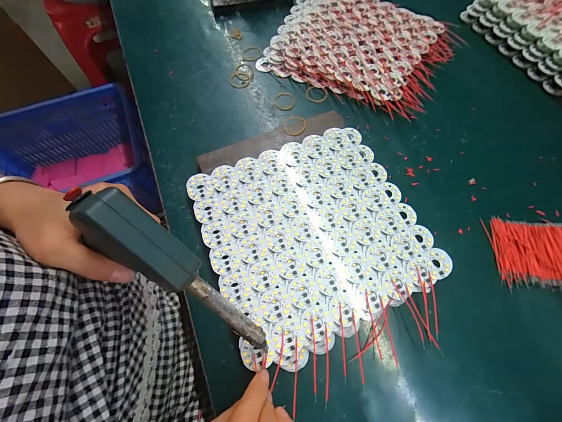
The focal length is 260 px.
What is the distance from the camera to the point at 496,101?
380 millimetres

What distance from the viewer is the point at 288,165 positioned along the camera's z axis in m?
0.32

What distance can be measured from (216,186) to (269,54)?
25.0 centimetres

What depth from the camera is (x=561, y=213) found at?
31.1 cm

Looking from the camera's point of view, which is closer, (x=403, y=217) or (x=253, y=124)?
(x=403, y=217)

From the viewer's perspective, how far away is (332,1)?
44.7 centimetres

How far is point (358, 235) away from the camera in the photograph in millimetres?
284

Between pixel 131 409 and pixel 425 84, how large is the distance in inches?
21.54

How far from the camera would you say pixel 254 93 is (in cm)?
38.6

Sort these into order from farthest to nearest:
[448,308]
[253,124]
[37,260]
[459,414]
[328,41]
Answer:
[328,41], [253,124], [448,308], [459,414], [37,260]

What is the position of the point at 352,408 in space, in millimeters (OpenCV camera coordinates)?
(66, 182, 236)

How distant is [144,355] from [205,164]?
228 millimetres

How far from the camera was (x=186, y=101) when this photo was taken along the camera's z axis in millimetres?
376

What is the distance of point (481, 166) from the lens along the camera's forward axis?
336 millimetres

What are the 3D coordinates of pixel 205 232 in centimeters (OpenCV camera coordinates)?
(-8.3, 2.4, 28.3)

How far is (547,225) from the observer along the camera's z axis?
0.960 ft

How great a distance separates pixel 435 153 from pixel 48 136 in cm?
128.1

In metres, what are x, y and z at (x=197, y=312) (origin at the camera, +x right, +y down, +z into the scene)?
(-0.087, 0.106, 0.266)

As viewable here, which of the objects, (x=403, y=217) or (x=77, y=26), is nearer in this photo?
(x=403, y=217)

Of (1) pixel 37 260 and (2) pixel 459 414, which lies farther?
(2) pixel 459 414

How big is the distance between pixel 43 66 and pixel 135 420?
1.46 meters

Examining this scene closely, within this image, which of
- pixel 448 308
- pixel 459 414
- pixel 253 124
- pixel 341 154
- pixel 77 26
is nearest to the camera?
pixel 459 414

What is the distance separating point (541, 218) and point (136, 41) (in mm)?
637
